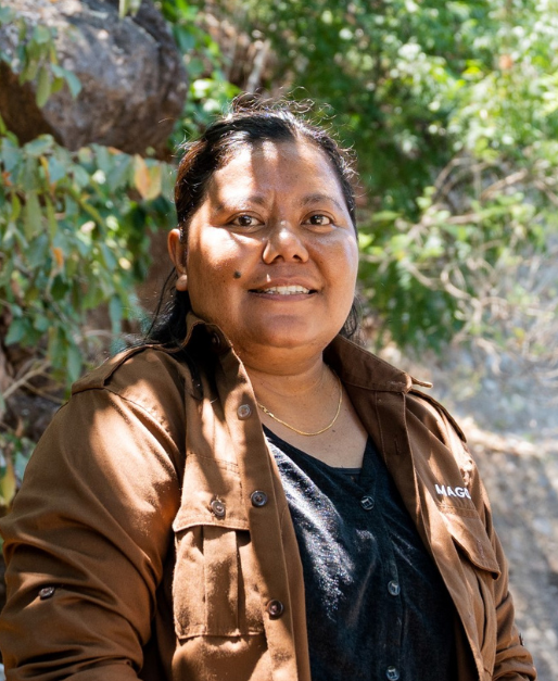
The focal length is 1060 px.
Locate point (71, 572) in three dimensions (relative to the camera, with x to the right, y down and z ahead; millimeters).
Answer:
(-264, 295, 1333)

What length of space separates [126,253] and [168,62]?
0.85 metres

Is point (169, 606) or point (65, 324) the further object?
point (65, 324)

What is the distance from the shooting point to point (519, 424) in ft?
28.9

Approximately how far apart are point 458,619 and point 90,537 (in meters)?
0.56

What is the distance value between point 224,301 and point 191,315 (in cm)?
6

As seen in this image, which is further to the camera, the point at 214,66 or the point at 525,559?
the point at 525,559

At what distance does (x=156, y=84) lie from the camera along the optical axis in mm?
4529

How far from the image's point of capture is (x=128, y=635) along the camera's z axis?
134 centimetres

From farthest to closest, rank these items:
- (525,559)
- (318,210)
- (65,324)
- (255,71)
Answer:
(525,559), (255,71), (65,324), (318,210)

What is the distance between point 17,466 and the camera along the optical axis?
347 centimetres

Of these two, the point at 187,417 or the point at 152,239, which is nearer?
the point at 187,417

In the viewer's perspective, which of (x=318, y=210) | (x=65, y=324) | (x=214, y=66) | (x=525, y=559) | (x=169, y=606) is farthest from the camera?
(x=525, y=559)

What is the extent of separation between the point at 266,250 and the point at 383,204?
17.2 ft

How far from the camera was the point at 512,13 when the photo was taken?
6.63 m

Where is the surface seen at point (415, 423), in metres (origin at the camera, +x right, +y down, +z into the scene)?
(0.23, 0.14, 1.81)

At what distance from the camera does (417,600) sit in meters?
1.55

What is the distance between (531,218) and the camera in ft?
22.5

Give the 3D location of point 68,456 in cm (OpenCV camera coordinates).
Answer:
(-28, 16, 142)

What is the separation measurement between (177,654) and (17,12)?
289cm

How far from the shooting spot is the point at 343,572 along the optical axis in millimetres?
1492

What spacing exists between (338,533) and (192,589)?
0.26 meters

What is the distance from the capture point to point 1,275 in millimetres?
3444
